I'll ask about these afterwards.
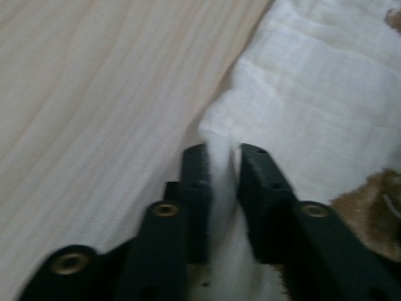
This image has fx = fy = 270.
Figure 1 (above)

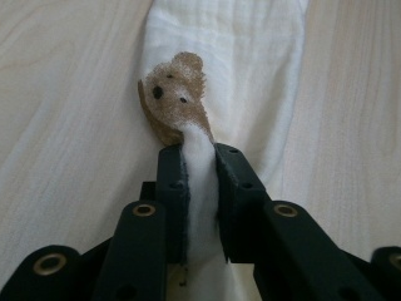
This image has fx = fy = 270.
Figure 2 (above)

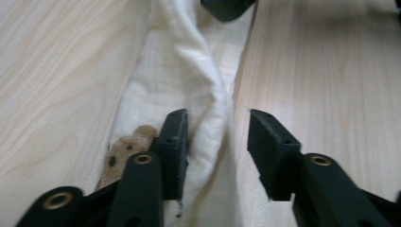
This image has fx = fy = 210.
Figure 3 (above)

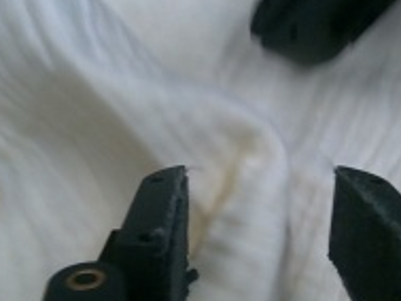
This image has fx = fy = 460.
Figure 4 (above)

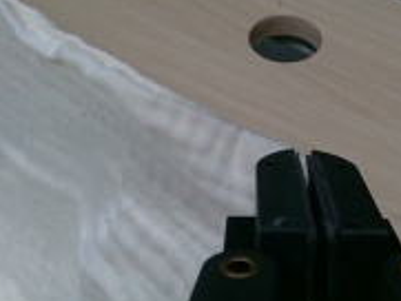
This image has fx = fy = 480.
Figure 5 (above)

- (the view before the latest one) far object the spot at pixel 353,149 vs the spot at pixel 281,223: the spot at pixel 353,149
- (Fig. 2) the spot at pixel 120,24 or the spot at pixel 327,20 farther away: the spot at pixel 327,20
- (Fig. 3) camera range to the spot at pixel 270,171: 7.7 cm
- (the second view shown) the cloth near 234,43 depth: 13.0 cm
